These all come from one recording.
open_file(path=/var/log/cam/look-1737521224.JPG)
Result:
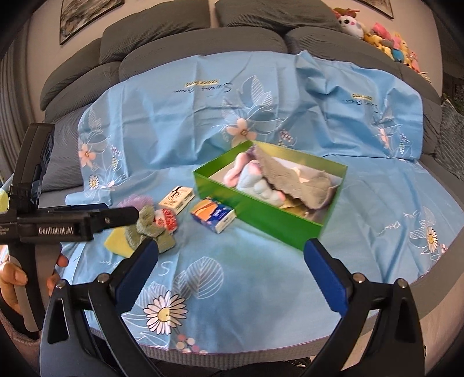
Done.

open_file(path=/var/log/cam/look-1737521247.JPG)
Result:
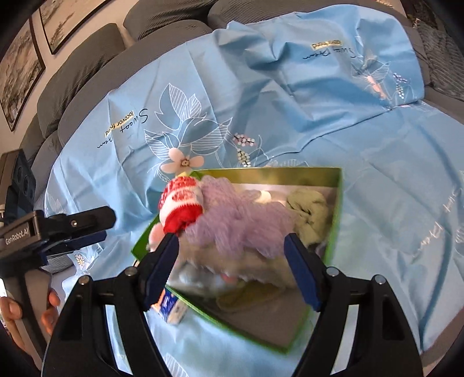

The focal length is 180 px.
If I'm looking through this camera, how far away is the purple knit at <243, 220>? 147 millimetres
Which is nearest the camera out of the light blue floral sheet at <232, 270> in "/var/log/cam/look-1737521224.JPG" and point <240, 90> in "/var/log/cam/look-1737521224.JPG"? the light blue floral sheet at <232, 270> in "/var/log/cam/look-1737521224.JPG"
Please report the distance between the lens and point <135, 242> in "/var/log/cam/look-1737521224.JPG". 260 millimetres
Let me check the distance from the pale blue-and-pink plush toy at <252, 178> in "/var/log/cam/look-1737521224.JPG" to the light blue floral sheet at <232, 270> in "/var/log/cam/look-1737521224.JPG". 145 millimetres
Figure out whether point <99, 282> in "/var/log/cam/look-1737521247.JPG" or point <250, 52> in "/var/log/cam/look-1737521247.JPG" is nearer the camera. point <99, 282> in "/var/log/cam/look-1737521247.JPG"
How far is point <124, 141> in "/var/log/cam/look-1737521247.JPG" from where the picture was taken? 336 millimetres
